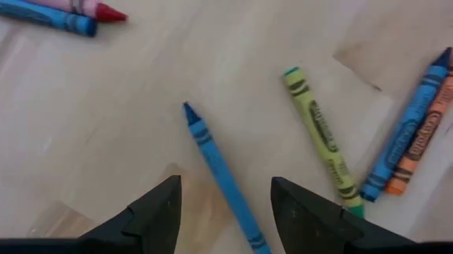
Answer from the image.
Which way and how far, on each of its three axes, should the hand travel to reach the yellow-green crayon near column 293, row 77?
[A] left: 0.035m / down: 0.043m / forward: 0.036m
[B] right: 0.035m / down: 0.043m / forward: 0.036m
[C] left: 0.035m / up: 0.043m / forward: 0.036m
[D] right: 0.035m / up: 0.043m / forward: 0.036m
D
Does reaching the blue crayon near column 197, row 127 mean moving the hand left or right?
[A] right
[B] left
B
Range to the blue crayon near column 197, row 127?
[A] 0.125m
[B] 0.029m
[C] 0.262m
[D] 0.060m
A
how far up or down should you move the gripper, in its own frame, to line up on the blue crayon near column 197, row 127 in meters?
Up: 0.020m
